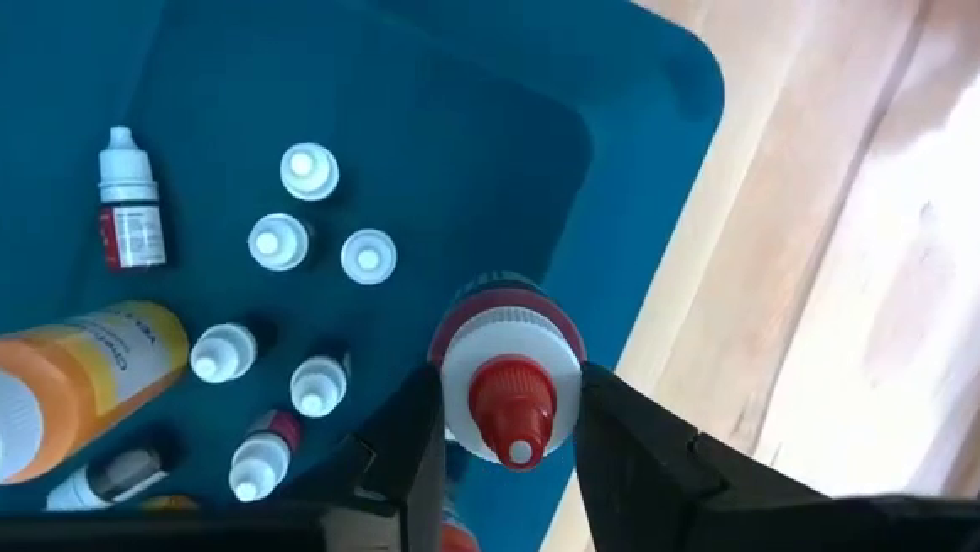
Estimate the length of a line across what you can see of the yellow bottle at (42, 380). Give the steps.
Real size ≈ 3.3 cm
Endpoints: (25, 332), (69, 454)
Size in pixels = √((69 − 25)² + (454 − 332)²) = 130 px
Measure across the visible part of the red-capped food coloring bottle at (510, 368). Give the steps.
Real size ≈ 3.7 cm
Endpoints: (469, 451), (546, 297)
Size in pixels = √((546 − 469)² + (451 − 297)²) = 172 px
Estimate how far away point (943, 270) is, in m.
0.254
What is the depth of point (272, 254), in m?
0.165
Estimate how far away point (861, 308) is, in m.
0.250
